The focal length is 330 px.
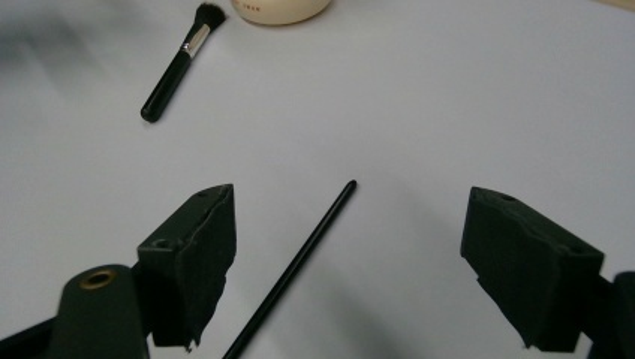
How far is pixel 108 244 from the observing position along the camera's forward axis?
0.18 m

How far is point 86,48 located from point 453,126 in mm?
338

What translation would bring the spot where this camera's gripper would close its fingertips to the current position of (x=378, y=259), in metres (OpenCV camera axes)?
(0.021, 0.033, 0.049)

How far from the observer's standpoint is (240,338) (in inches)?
5.70

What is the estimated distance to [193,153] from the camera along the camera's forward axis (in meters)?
0.22

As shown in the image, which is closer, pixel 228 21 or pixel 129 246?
pixel 129 246

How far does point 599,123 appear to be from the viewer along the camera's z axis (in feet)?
0.65

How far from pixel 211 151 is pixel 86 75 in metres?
0.17

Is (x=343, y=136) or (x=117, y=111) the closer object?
(x=343, y=136)

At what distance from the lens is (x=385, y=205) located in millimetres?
178

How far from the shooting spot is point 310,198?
0.611 feet

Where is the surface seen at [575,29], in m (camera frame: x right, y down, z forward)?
(0.205, -0.120, 0.257)

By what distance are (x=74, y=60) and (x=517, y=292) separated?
1.241 ft

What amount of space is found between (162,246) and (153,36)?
31.6cm

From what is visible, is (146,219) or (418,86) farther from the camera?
(418,86)

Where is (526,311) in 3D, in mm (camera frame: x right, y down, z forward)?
(48, 30, 74)

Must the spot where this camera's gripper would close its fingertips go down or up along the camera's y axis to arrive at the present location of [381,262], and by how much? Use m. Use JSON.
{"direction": "down", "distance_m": 0.034}

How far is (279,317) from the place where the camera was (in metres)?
0.15

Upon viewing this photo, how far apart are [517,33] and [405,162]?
0.17 metres

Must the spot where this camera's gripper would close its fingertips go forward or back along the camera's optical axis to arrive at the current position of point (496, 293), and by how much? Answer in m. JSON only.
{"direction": "back", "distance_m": 0.028}

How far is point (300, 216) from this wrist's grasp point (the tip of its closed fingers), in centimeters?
7.1

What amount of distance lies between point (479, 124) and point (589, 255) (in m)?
0.16

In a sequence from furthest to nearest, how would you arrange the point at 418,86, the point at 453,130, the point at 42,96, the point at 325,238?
the point at 42,96
the point at 418,86
the point at 453,130
the point at 325,238

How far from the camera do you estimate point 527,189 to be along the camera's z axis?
0.18 meters

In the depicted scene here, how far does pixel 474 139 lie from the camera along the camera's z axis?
200mm

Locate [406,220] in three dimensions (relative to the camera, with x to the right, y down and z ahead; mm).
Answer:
(47, 22, 172)

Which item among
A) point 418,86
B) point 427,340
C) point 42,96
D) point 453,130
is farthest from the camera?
point 42,96
